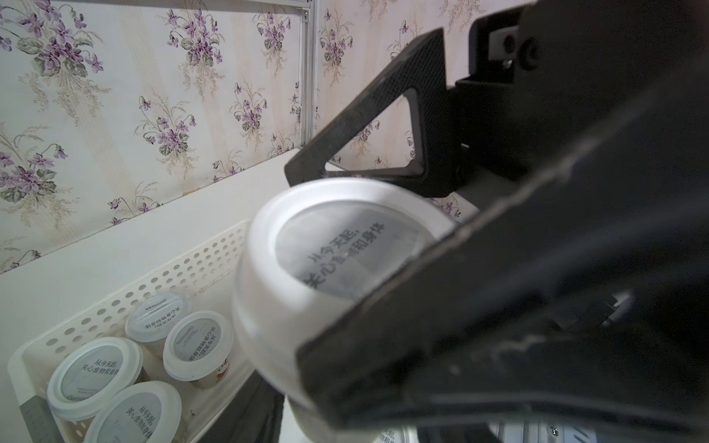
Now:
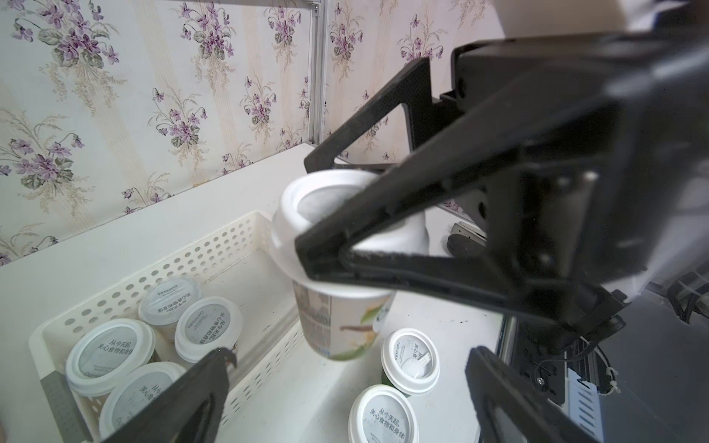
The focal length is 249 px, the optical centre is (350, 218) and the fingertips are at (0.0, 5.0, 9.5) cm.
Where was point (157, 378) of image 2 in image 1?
[145, 398]
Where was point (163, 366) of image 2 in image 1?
[151, 385]
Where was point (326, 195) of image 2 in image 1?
[317, 217]
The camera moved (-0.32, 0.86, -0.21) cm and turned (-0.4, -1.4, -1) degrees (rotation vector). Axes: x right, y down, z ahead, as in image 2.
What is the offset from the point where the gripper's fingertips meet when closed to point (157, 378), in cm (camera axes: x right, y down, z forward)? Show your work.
Match in image 1: (145, 398)
Lens distortion: small
Without the rotation = (145, 398) rotated by (0.4, 1.4, 1) degrees = (153, 388)
Parallax in y = 388 - 378 = 10 px
Pixels from centre = 388 - 218 = 170 px
Depth = (focal length * move down - pixels from centre * move ahead) / parallax = (249 * 0.86 - 170 * (-0.21)) / 10 = (214.14 - (-35.7)) / 10 = 249.84 / 10 = 25.0 cm
Right of the camera ~ -19.3 cm
Down from the camera ~ 15.1 cm
Offset = (right, down, depth) - fingertips = (-19.3, 15.1, 25.0) - (0.0, 5.0, 9.5) = (-19.3, 10.1, 15.5) cm
Between the fingers? no
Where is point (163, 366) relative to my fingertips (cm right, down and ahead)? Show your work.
Match in image 1: (151, 385)
Lens distortion: small
Without the rotation = (151, 385) rotated by (0.4, 1.4, 1) degrees = (159, 376)
Parallax in y = 376 - 366 = 10 px
Pixels from centre = 376 - 218 = 158 px
Depth = (focal length * move down - pixels from centre * move ahead) / parallax = (249 * 0.86 - 158 * (-0.21)) / 10 = (214.14 - (-33.18)) / 10 = 247.32 / 10 = 24.7 cm
Right of the camera ~ -18.5 cm
Down from the camera ~ 13.8 cm
Offset = (right, down, depth) - fingertips = (-18.5, 13.8, 24.7) - (0.0, 5.0, 9.5) = (-18.5, 8.8, 15.2) cm
Between the fingers? no
